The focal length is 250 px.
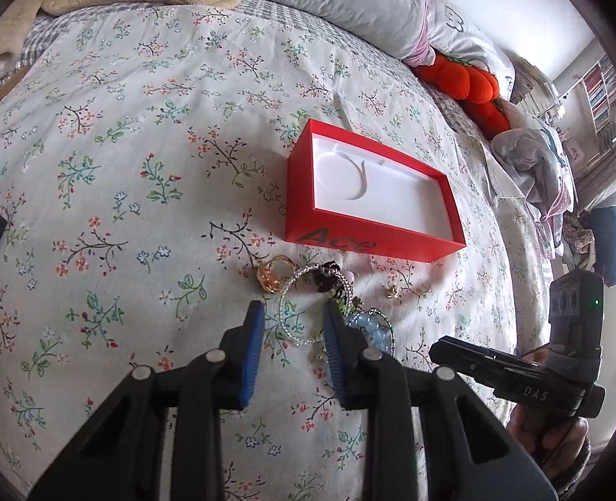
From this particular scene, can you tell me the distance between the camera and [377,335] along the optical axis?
0.656 feet

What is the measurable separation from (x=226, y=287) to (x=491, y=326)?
0.39 metres

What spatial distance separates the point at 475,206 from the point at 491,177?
19.0 centimetres

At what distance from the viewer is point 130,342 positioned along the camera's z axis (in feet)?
0.39

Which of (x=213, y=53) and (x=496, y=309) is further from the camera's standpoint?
(x=496, y=309)

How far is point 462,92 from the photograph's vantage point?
22.25 inches

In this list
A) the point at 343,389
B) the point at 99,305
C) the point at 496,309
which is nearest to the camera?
the point at 343,389

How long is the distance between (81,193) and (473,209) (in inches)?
21.64

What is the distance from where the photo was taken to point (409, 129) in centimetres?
39.5

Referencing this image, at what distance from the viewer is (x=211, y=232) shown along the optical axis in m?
0.17

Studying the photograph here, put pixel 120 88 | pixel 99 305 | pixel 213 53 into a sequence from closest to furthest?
pixel 99 305, pixel 120 88, pixel 213 53

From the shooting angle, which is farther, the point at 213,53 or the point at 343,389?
the point at 213,53

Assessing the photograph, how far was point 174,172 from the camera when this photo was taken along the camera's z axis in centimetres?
17.2

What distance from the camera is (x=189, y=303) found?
14.9 cm

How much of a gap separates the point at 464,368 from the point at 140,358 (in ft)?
0.72

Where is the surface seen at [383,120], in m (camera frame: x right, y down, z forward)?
(0.133, -0.221, 0.369)

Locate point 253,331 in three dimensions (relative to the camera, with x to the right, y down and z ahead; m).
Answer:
(-0.021, 0.032, 0.093)

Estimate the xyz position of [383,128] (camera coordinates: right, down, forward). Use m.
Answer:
(0.126, -0.197, 0.357)

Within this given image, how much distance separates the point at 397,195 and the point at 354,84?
0.25m

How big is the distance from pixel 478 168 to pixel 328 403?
595mm

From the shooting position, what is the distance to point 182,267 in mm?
154

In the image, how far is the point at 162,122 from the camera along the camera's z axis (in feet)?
0.59

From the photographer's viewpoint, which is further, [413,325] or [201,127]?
[413,325]
